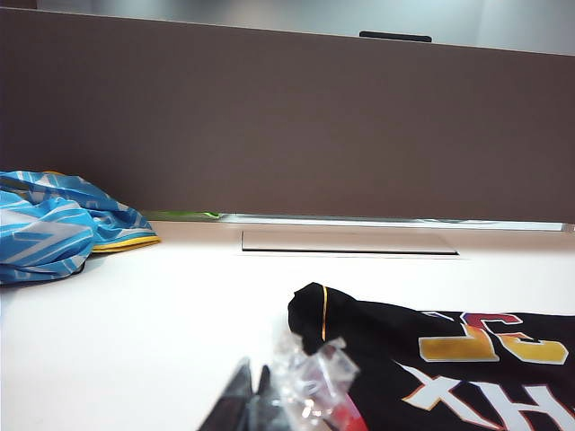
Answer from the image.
Measure how much further back the spot at pixel column 95, row 47 is relative to the spot at pixel column 510, row 389.
Answer:
My estimate is 26.1 centimeters.
How far from the camera would you say the spot at pixel column 254, row 197 is?
Answer:
76.2 centimeters from the camera.
Say which is nearer to the lens: the spot at pixel column 490, row 414 or the spot at pixel column 330, row 309.
Answer:
I'd say the spot at pixel column 490, row 414.
distance camera the spot at pixel column 349, row 345
Answer:
About 42.6 centimeters from the camera.
